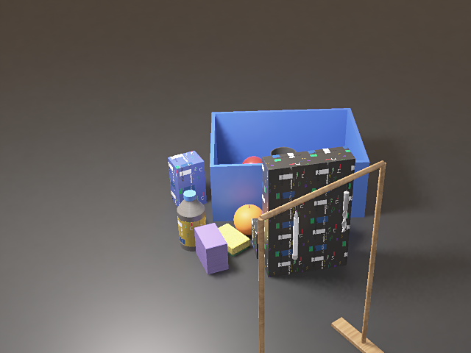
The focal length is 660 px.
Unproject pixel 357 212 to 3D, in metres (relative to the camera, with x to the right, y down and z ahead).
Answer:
(0.320, 0.096, 1.728)

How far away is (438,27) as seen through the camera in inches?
114.40

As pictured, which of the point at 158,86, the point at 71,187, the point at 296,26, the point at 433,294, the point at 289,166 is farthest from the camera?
the point at 296,26

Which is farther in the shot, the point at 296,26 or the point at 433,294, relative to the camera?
the point at 296,26

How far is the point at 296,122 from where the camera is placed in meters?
1.909

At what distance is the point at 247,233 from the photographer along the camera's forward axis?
5.429 feet

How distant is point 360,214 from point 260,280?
0.736 metres

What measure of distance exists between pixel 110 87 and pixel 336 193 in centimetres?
127.7

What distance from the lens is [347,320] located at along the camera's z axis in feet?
4.665

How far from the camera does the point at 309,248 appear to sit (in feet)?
4.996

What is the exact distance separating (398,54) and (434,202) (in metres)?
1.047

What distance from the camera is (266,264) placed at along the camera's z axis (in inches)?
61.05

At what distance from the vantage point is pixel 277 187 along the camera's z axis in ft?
4.635

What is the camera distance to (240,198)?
5.574 ft

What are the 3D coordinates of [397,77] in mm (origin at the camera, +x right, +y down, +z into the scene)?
(607, -372, 2472)

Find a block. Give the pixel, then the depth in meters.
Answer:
(211, 248), 1.521 meters

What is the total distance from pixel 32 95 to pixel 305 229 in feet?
4.490

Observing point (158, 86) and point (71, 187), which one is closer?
point (71, 187)

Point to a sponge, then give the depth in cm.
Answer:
(234,240), 162.1 cm
